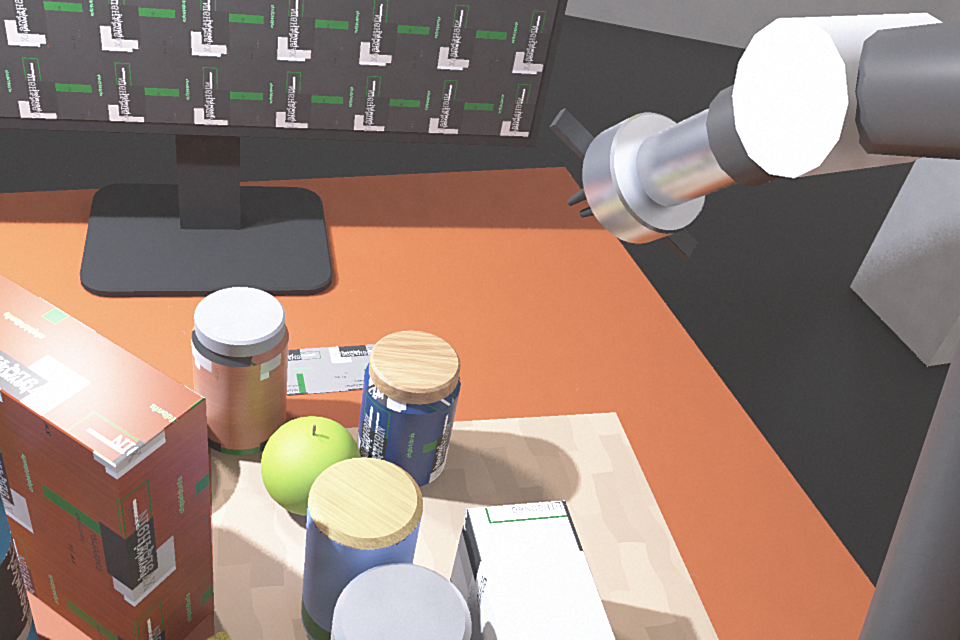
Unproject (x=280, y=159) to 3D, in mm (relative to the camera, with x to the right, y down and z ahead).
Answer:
(-505, -406, 2368)

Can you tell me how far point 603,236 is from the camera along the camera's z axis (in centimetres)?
101.0

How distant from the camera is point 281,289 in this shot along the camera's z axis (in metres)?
0.844

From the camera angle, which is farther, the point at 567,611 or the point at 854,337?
the point at 854,337

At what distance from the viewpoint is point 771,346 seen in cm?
209.8

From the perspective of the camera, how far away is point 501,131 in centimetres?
87.6

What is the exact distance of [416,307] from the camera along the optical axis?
0.868 metres

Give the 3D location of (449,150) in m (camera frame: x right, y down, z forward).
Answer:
(-0.083, -0.460, 2.537)

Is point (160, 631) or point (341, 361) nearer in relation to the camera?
point (160, 631)

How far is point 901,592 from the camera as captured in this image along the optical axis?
16.56 inches

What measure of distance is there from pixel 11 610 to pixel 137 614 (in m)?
0.064

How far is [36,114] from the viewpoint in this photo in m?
0.774

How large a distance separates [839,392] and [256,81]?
159.3cm

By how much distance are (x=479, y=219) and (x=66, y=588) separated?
572 millimetres

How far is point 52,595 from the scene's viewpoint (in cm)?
57.1

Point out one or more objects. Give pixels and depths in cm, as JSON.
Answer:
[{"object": "jar", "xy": [410, 403], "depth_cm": 64.1}, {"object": "card", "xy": [327, 369], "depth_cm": 78.6}]

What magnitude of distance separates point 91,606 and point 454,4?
1.756 feet

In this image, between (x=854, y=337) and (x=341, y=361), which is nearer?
(x=341, y=361)
